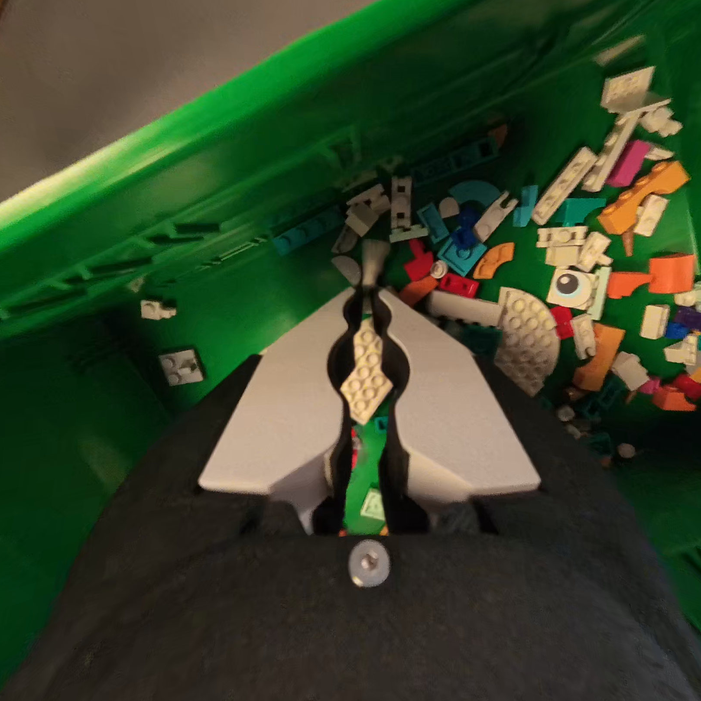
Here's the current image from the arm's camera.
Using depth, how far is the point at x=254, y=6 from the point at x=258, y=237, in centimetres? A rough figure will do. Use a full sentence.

A straight line from the point at x=254, y=6 to the point at x=258, y=237 would be 8 centimeters long.

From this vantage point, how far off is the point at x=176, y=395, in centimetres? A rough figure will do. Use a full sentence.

Seen from the camera, the point at x=176, y=395 lies at a depth of 18 centimeters.

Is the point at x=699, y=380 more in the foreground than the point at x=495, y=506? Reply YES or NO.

NO

